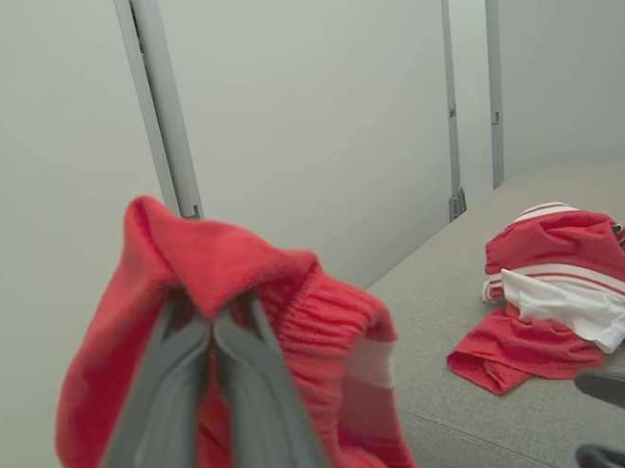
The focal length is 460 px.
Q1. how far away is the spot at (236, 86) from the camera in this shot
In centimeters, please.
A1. 80 cm.

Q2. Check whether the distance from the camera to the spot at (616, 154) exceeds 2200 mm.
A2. No.

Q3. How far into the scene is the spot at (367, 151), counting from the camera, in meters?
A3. 1.18 m.

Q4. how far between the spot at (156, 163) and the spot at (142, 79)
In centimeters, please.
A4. 13 cm.

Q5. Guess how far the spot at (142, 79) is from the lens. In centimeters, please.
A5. 65 cm.

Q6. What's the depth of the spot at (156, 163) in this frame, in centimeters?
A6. 68 cm.

